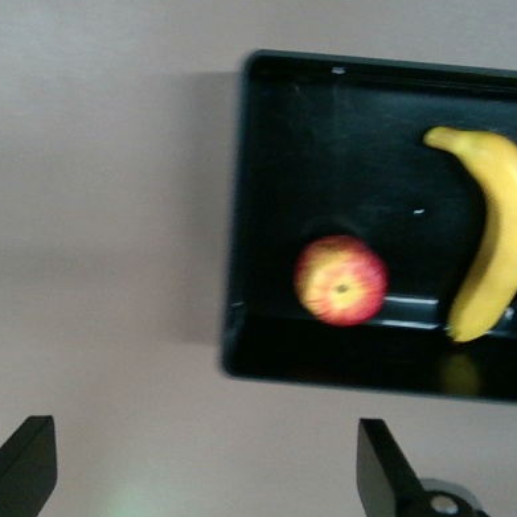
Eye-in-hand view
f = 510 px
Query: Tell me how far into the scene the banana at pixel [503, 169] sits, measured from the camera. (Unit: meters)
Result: Approximately 0.40 meters.
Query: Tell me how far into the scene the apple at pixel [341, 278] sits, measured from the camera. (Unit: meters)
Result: Approximately 0.41 meters.
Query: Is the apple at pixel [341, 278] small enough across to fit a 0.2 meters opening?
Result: yep
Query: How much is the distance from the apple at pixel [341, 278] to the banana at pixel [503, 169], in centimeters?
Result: Roughly 15 centimeters.
